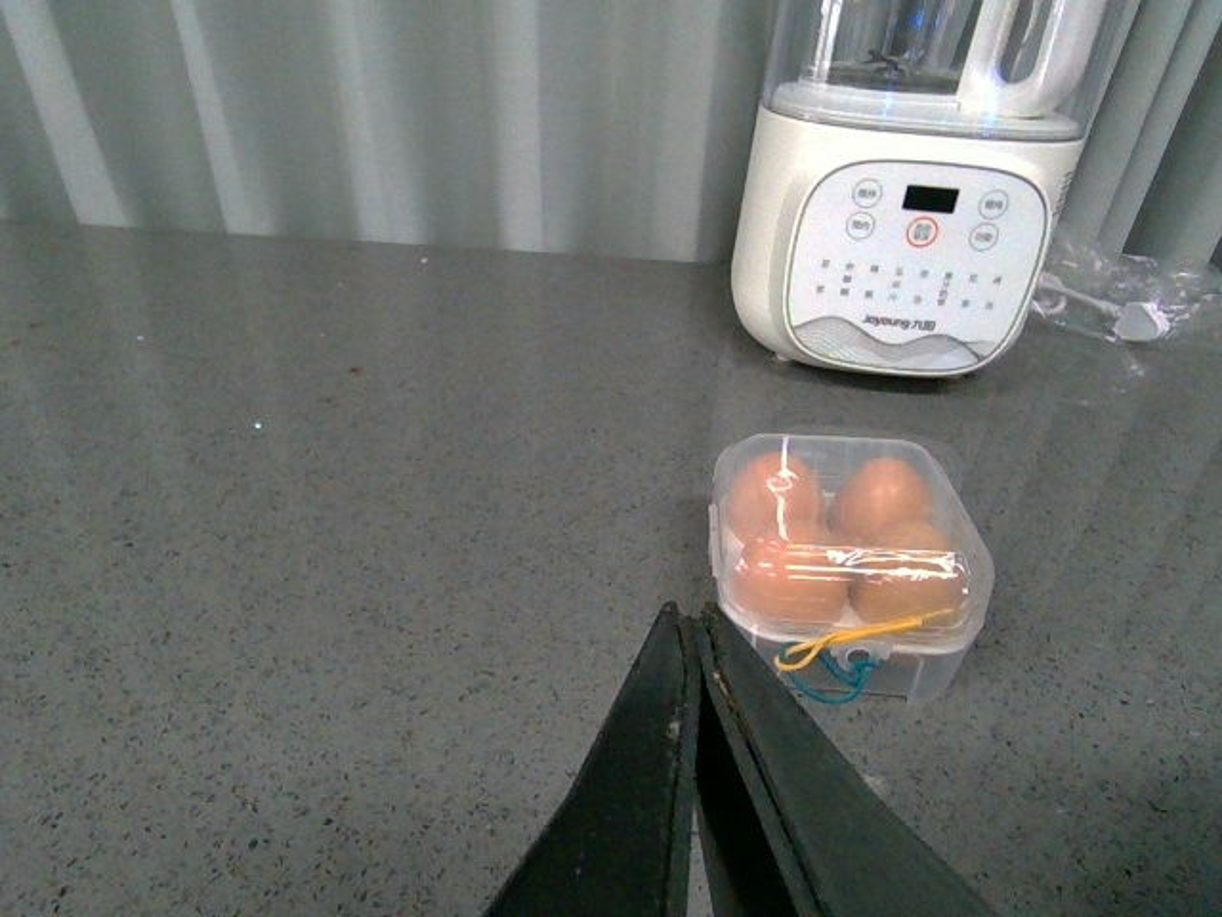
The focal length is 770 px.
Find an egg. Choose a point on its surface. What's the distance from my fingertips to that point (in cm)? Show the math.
Where the fingertips would meet: pixel (677, 630), depth ~ 10.2 cm
Egg: pixel (884, 495), depth ~ 31.6 cm
Ahead = object depth - fingertip depth = 31.6 - 10.2 = 21.4 cm
Right of the fingertips ~ 10.5 cm
Down from the fingertips ~ -1.1 cm
Distance = sqrt(ahead**2 + right**2 + down**2) = sqrt(21.4**2 + 10.5**2 + (-1.1)**2) = 23.9 cm
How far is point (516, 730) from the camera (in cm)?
27.5
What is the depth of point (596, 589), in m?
0.342
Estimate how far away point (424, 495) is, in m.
0.396
